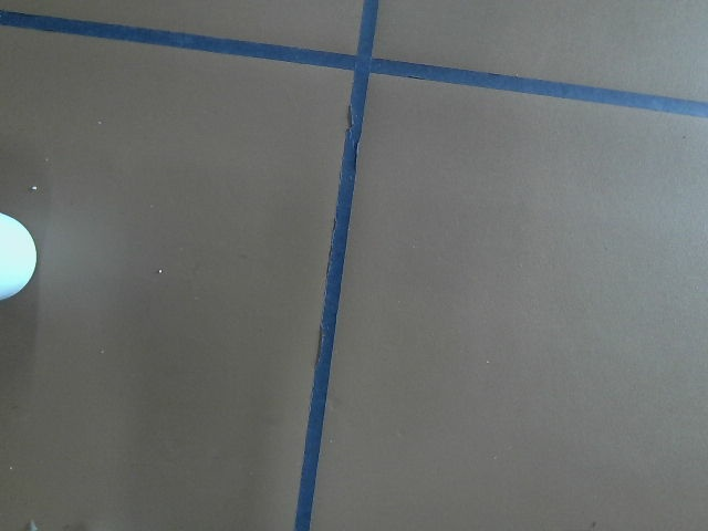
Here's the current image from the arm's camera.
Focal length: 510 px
- please estimate depth for the spot at (93, 201)
I need it in cm. Answer in JSON.
- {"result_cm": 34.1}
- Estimate depth: the spot at (570, 492). I need it in cm. Answer in JSON.
- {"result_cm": 34.5}
- Distance of the spot at (196, 136) from camera < 10cm? Answer in JSON.
- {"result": false}
